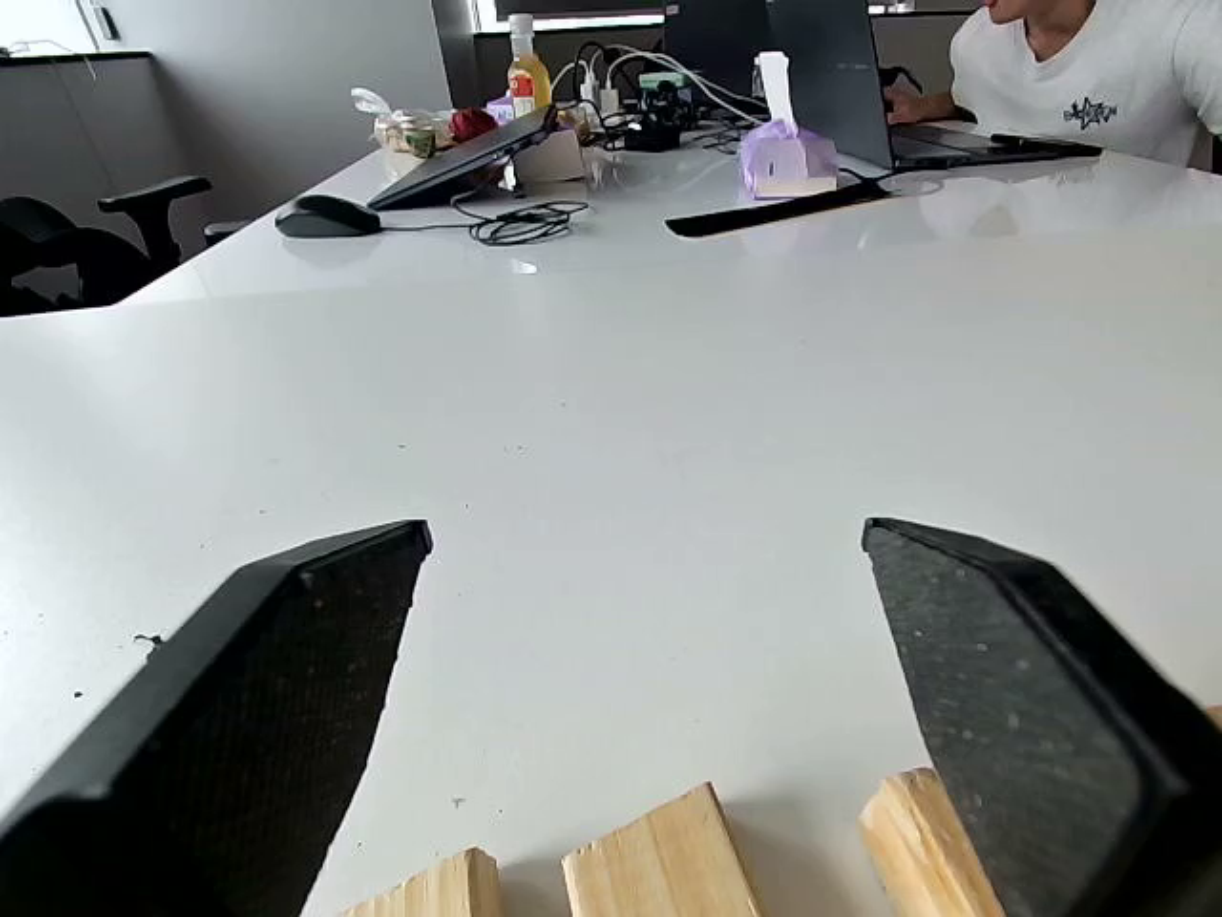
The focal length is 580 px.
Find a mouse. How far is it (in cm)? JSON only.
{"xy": [327, 214], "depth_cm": 58.6}
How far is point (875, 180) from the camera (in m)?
0.653
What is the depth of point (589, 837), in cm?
13.7
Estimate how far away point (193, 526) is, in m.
0.234
